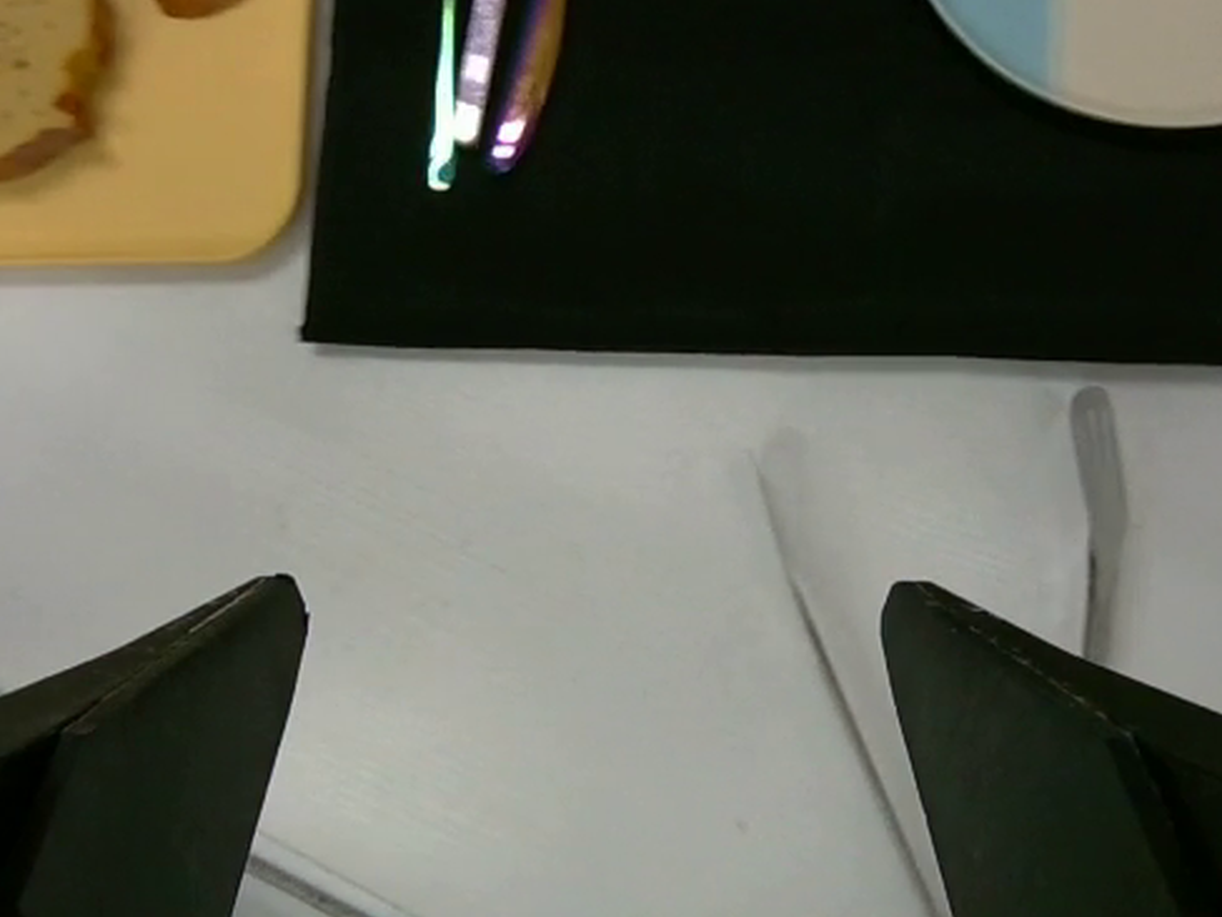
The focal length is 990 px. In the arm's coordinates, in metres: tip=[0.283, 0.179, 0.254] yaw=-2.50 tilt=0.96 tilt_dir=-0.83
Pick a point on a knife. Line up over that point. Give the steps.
Knife: at (537, 66)
Spot straight below the gripper: (689, 577)
Gap right in the image ≈ -0.059 m
Gap up in the image ≈ 0.213 m
Image right, in the arm's axes = (cos(yaw), sin(yaw)) = (cos(-2.50), sin(-2.50)) = (-0.801, -0.598)
Image up, in the arm's axes = (-sin(yaw), cos(yaw)) = (0.598, -0.801)
Move = gap right * image right + gap up * image up = -0.059 * (-0.801, -0.598) + 0.213 * (0.598, -0.801) = (0.175, -0.135) m
Goal = tip + move = (0.283, 0.179) + (0.175, -0.135) = (0.458, 0.044) m
Distance to move = sqrt(0.175^2 + (-0.135)^2) = 0.221 m
Lined up to begin with (within 0.02 m)? 0.221 >= 0.02, so no
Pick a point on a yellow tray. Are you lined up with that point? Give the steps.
Yellow tray: at (186, 176)
Spot straight below the gripper: (689, 577)
Gap right in the image ≈ -0.222 m
Gap up in the image ≈ 0.178 m
Image right, in the arm's axes = (cos(yaw), sin(yaw)) = (cos(-2.50), sin(-2.50)) = (-0.801, -0.598)
Image up, in the arm's axes = (-sin(yaw), cos(yaw)) = (0.598, -0.801)
Move = gap right * image right + gap up * image up = -0.222 * (-0.801, -0.598) + 0.178 * (0.598, -0.801) = (0.284, -0.010) m
Goal = tip + move = (0.283, 0.179) + (0.284, -0.010) = (0.567, 0.169) m
Distance to move = sqrt(0.284^2 + (-0.010)^2) = 0.284 m
Lined up (within 0.02 m)? 0.284 >= 0.02, so no
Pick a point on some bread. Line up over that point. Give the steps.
Bread: at (8, 51)
Spot straight below the gripper: (689, 577)
Gap right in the image ≈ -0.293 m
Gap up in the image ≈ 0.230 m
Image right, in the arm's axes = (cos(yaw), sin(yaw)) = (cos(-2.50), sin(-2.50)) = (-0.801, -0.598)
Image up, in the arm's axes = (-sin(yaw), cos(yaw)) = (0.598, -0.801)
Move = gap right * image right + gap up * image up = -0.293 * (-0.801, -0.598) + 0.230 * (0.598, -0.801) = (0.372, -0.009) m
Goal = tip + move = (0.283, 0.179) + (0.372, -0.009) = (0.655, 0.170) m
Distance to move = sqrt(0.372^2 + (-0.009)^2) = 0.372 m
Lined up to begin with (within 0.02 m)? 0.372 >= 0.02, so no
